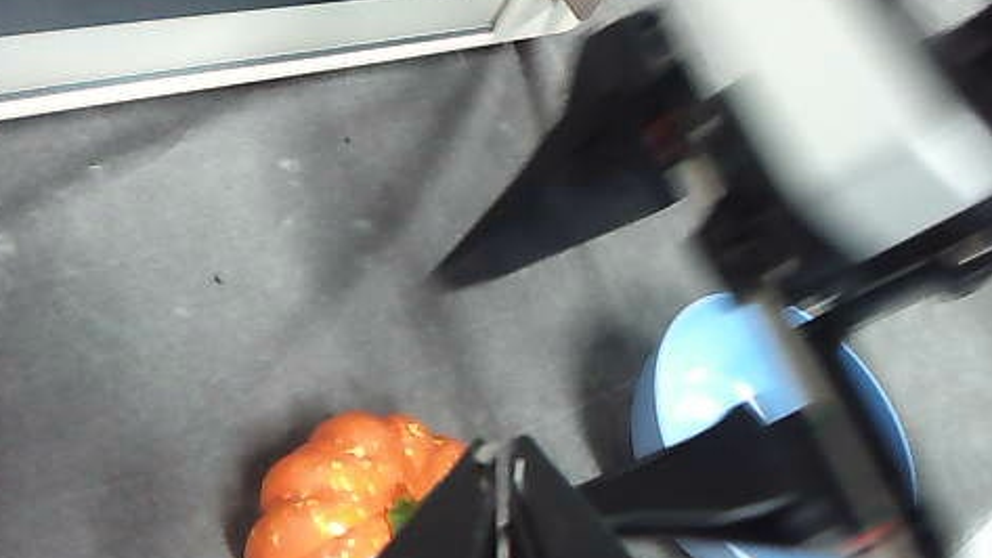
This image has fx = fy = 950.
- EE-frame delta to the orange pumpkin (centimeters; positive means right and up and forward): [-5.5, -12.3, 16.8]
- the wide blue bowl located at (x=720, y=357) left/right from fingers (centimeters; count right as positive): 10.4
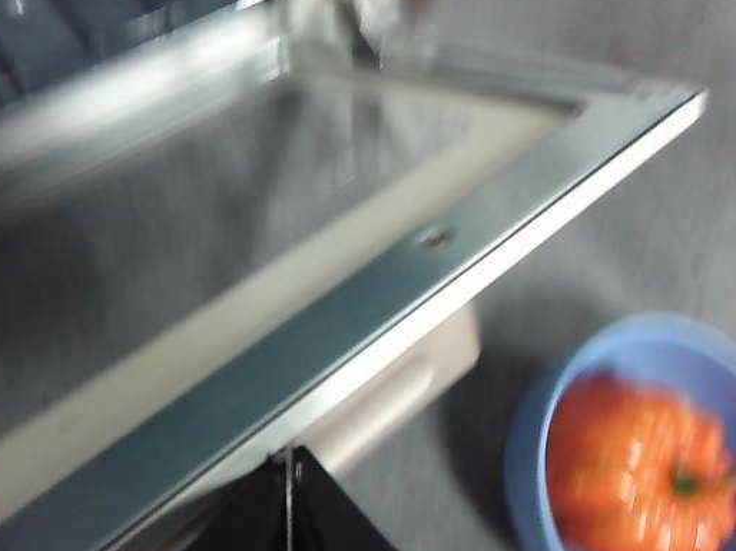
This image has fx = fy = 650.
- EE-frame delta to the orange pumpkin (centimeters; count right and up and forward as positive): [14.2, -8.7, 11.8]
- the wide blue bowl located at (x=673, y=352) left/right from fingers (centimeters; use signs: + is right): 17.1
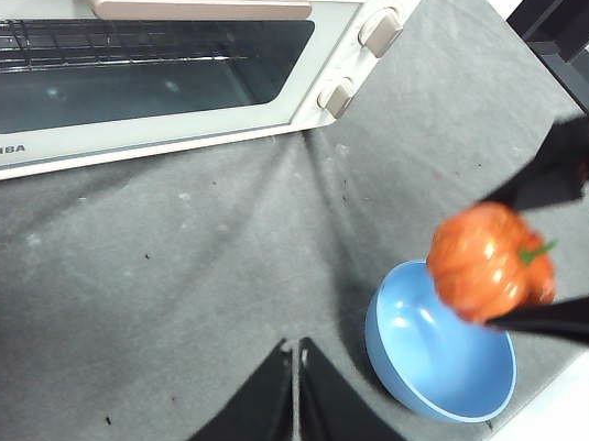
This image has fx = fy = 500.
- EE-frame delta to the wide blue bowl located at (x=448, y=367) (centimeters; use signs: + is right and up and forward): [13.6, -20.2, 27.8]
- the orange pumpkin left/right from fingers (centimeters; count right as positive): 11.3
